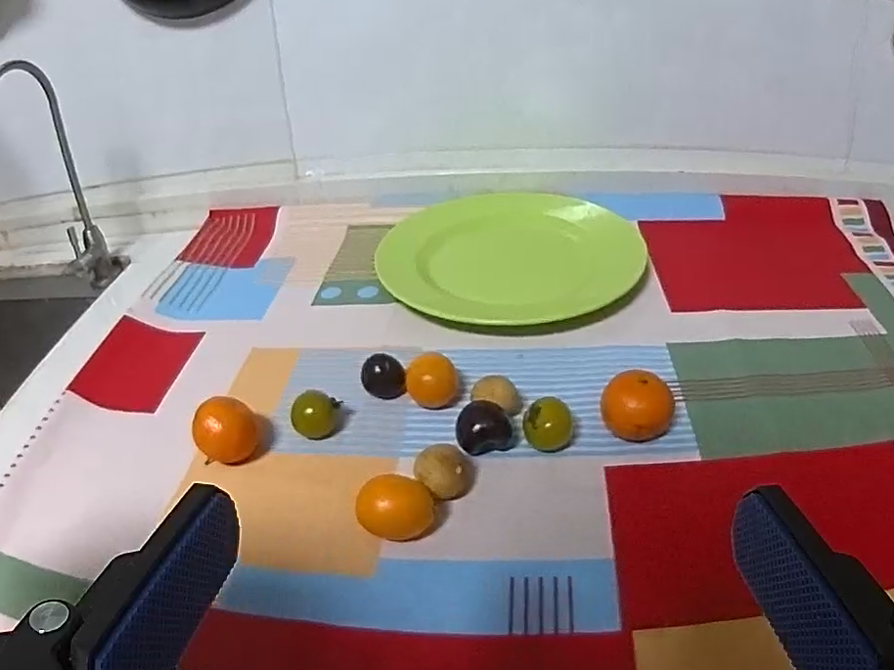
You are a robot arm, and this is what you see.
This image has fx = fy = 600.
1. The smooth orange at 636,402 sits toward which compass direction, west or east, if this photo was taken with the camera level and looking south? Format: JSON
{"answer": "west"}
2. If the image is split into two equal columns numbered 0 and 1 from the left, which holds the smooth orange at 636,402, column 1 or column 0? Format: JSON
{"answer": "column 1"}
